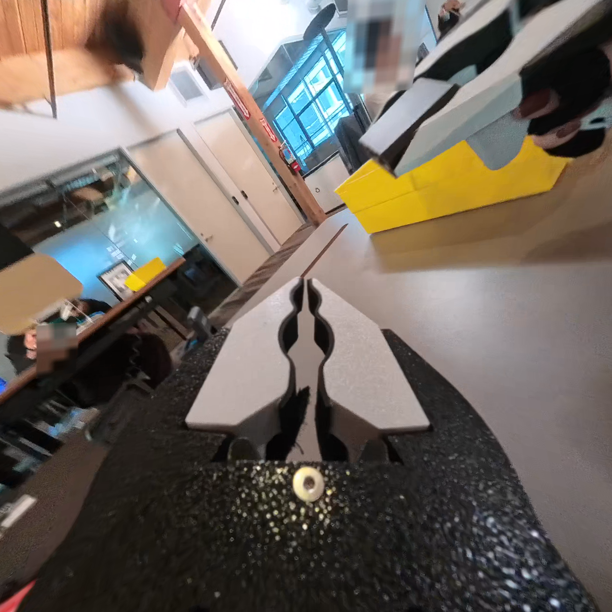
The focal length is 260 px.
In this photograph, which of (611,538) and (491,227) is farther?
(491,227)

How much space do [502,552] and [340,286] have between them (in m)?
0.357

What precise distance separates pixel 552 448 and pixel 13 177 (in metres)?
4.312

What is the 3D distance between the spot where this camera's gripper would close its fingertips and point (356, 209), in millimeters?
354

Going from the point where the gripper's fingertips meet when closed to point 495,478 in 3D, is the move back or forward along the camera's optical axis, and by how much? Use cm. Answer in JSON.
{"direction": "back", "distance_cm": 9.8}

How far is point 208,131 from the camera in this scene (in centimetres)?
424.0

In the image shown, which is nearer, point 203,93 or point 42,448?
point 42,448

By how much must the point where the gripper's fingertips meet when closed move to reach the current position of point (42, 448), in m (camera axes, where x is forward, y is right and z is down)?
(1.192, -1.377, 0.760)

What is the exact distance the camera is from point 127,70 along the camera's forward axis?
3.443 meters

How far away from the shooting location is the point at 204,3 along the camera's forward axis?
145.38 inches

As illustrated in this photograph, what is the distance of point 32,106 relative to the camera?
9.295 feet

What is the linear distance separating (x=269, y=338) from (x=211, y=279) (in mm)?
4290

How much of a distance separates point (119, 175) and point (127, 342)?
3.134m

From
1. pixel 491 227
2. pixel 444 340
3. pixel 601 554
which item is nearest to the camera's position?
pixel 601 554

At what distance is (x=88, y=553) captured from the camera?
44mm

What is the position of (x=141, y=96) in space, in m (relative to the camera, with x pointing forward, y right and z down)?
(3.599, -2.308, -2.938)

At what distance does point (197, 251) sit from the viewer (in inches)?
156.53

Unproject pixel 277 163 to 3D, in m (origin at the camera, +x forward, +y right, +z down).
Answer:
(3.501, -0.385, -1.936)

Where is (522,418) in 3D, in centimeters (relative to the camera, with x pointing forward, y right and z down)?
(13.6, 11.4, 6.0)

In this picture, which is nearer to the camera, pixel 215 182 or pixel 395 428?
pixel 395 428

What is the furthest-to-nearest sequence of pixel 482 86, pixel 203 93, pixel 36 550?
1. pixel 203 93
2. pixel 36 550
3. pixel 482 86

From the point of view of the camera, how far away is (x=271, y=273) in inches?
151.26

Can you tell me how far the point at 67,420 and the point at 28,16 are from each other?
13.599 feet

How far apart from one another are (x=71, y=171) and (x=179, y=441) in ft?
14.448

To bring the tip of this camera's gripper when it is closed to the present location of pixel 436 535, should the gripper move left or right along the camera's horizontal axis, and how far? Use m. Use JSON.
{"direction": "right", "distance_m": 0.022}

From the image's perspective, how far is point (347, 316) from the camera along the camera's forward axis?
0.335 feet

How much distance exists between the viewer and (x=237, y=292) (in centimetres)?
414.0
